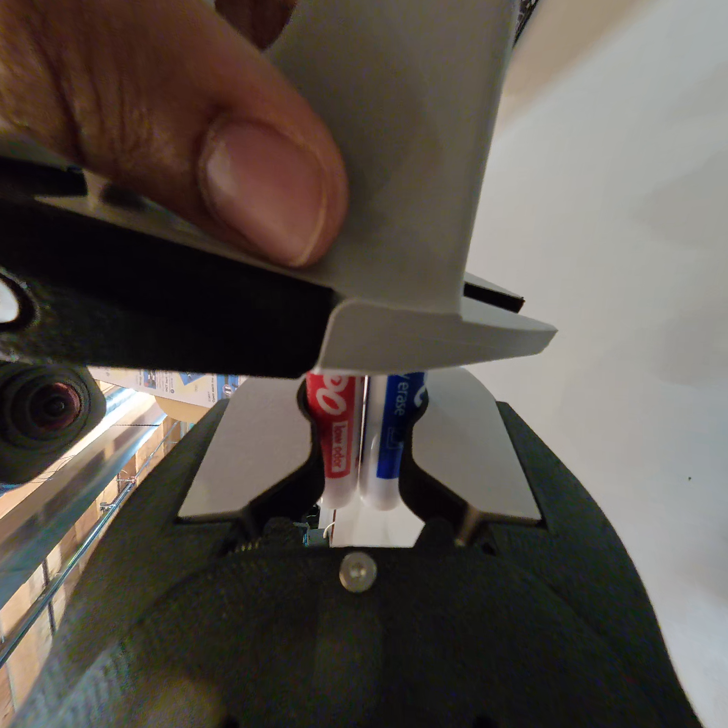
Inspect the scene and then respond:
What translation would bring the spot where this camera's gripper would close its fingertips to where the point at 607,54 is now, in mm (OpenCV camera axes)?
(119, -140, 2)

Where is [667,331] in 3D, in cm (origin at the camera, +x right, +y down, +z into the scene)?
(11.7, -1.2, 11.7)

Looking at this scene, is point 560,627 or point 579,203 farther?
point 579,203

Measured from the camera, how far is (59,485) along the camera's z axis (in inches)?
116.28

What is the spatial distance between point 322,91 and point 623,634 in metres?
0.089

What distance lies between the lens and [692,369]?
0.110m

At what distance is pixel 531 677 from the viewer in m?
0.040

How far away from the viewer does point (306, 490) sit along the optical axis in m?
0.072

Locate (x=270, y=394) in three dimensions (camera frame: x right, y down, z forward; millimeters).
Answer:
(-29, 9, 94)

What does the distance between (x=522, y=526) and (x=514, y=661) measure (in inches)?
0.96

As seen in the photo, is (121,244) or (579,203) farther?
(579,203)

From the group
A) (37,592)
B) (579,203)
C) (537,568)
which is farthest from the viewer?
(37,592)

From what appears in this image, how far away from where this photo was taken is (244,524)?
6.2 centimetres

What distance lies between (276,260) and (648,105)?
0.183m

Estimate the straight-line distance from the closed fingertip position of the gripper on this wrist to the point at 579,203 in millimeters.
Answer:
134

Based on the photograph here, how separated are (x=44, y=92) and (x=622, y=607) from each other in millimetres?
100

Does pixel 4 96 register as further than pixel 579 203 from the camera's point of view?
No

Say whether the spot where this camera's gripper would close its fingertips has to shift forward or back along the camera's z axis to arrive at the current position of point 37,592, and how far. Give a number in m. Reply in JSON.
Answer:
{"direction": "forward", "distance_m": 3.100}

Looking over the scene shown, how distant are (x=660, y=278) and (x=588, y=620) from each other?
0.132m

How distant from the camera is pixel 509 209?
20.6 centimetres

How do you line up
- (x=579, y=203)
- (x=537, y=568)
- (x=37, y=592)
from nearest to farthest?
1. (x=537, y=568)
2. (x=579, y=203)
3. (x=37, y=592)

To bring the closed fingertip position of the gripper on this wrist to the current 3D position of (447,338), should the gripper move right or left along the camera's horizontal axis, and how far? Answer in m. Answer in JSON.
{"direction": "right", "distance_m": 0.016}

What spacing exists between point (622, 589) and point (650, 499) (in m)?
0.098

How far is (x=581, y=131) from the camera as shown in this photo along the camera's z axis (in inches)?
6.23

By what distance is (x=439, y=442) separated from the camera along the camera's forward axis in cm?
7.9

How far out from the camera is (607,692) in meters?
0.039

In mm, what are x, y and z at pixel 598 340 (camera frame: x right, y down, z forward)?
(110, -11, 143)
